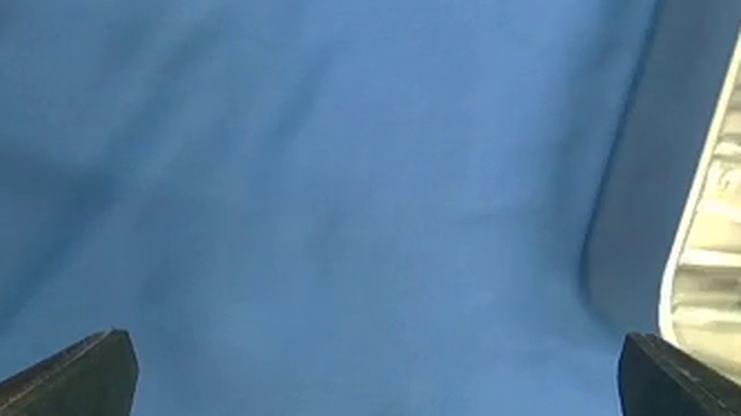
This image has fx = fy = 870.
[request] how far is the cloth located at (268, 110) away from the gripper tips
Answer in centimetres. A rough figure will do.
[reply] 9 cm
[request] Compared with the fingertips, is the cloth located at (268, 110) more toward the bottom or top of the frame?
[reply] top
